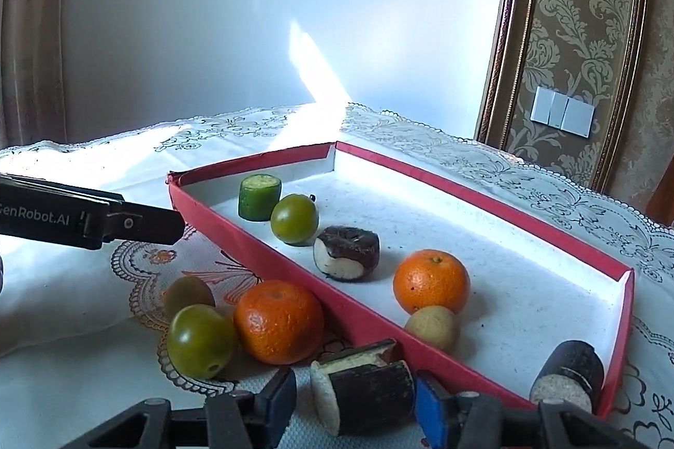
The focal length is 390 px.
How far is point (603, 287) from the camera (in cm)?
25.6
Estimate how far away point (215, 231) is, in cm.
24.4
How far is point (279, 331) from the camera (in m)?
0.166
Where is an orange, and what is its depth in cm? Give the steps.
Pixel: (277, 317)
Edges: (234, 322), (323, 322)
Apparent size = 323 − 234 = 89 px
Actual size ≈ 4.2 cm
Depth = focal length × actual size / apparent size = 390 × 4.2 / 89 = 18.4 cm
